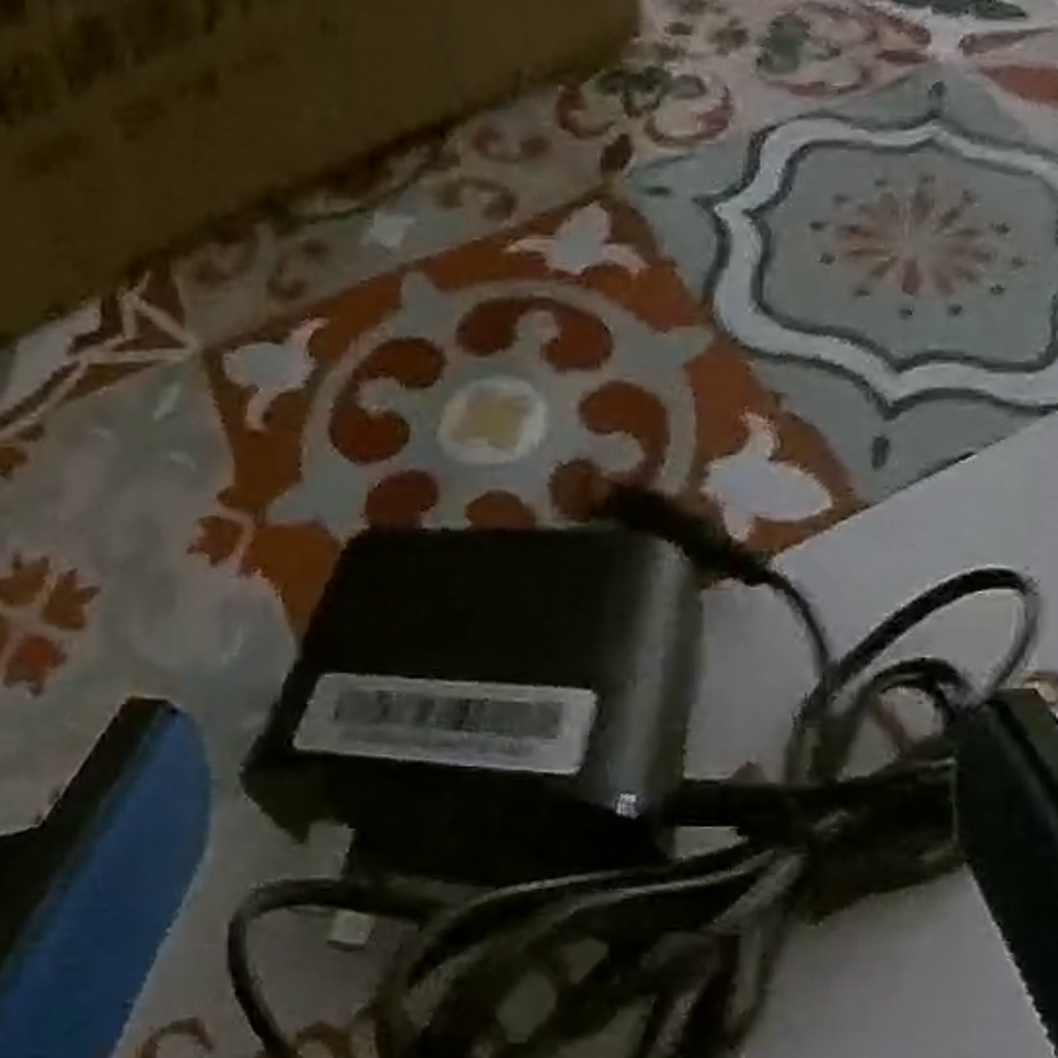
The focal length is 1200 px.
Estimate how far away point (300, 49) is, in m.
0.24
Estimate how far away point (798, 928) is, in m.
0.15
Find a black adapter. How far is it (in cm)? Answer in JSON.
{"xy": [487, 701], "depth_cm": 14.1}
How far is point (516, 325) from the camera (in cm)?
23.1
